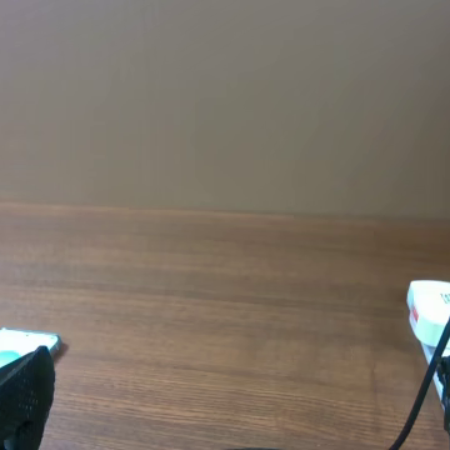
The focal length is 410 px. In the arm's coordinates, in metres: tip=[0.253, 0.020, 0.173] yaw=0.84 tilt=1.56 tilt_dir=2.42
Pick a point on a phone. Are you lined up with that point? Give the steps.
Phone: at (8, 344)
Going straight down, the gripper lands: below the picture
Gap right in the picture ≈ -0.218 m
Gap up in the picture ≈ 0.206 m
Picture right, in the arm's axes = (cos(yaw), sin(yaw)) = (cos(0.84), sin(0.84)) = (0.667, 0.745)
Picture up, in the arm's axes = (-sin(yaw), cos(yaw)) = (-0.745, 0.667)
Move = gap right · picture right + gap up · picture up = -0.218 · (0.667, 0.745) + 0.206 · (-0.745, 0.667) = (-0.299, -0.025) m
Target = tip + move = (0.253, 0.020) + (-0.299, -0.025) = (-0.046, -0.005) m
Length of the move = √((-0.299)² + (-0.025)²) = 0.300 m
Lined up (within 0.02 m)? 0.300 ≥ 0.02, so no
